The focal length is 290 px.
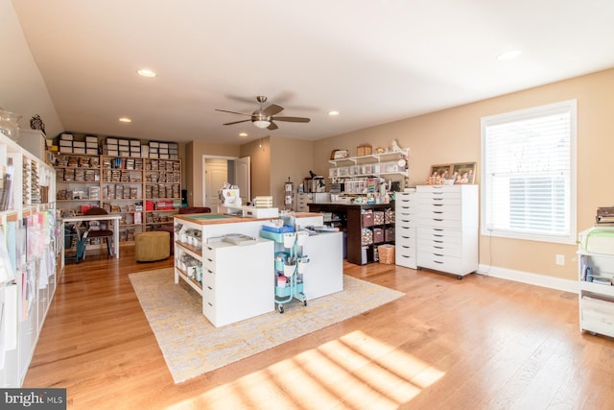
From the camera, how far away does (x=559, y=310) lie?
2887 mm

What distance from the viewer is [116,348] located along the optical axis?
224cm

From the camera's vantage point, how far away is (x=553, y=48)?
265cm

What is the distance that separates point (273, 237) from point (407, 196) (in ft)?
8.40

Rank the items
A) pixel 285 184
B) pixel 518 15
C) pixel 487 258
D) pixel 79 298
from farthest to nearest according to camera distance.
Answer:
pixel 285 184 → pixel 487 258 → pixel 79 298 → pixel 518 15

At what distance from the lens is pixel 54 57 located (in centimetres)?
270

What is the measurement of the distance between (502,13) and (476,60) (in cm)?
76

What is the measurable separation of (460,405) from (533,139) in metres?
3.50

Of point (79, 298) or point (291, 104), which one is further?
point (291, 104)

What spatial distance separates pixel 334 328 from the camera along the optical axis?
2.54 metres

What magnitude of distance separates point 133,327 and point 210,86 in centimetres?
271

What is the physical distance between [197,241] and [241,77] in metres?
1.88

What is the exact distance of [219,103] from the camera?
4152 millimetres

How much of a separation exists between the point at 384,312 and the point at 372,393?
3.92ft

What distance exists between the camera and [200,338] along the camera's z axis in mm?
2363

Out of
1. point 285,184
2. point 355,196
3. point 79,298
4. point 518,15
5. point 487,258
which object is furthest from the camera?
point 285,184

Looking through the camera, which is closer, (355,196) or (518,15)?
(518,15)

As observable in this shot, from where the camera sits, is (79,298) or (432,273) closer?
(79,298)

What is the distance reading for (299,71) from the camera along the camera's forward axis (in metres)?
3.14

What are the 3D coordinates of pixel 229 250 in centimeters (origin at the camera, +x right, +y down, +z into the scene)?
(-68, 40, 257)

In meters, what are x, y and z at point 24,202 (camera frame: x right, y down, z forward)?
(-1.94, -0.02, 2.00)

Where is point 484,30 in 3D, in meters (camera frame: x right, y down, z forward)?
(1.44, -1.42, 2.36)

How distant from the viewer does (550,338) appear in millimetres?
2344
